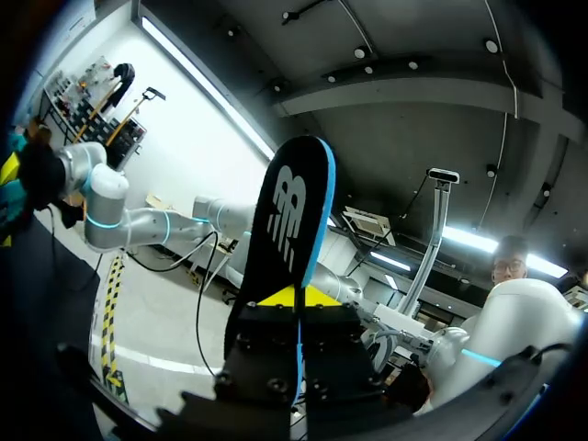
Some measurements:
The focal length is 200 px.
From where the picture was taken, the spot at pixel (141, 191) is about 212.4 cm away.
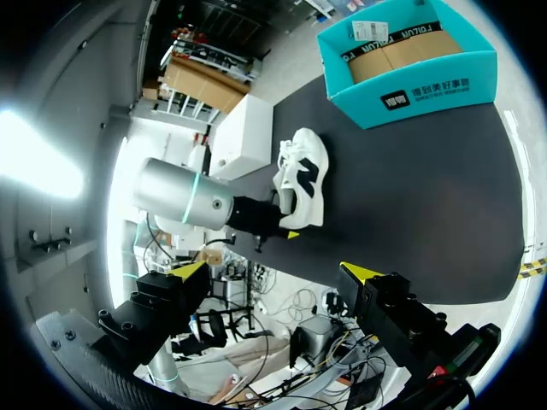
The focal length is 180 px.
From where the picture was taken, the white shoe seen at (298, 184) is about 43.1 cm away.
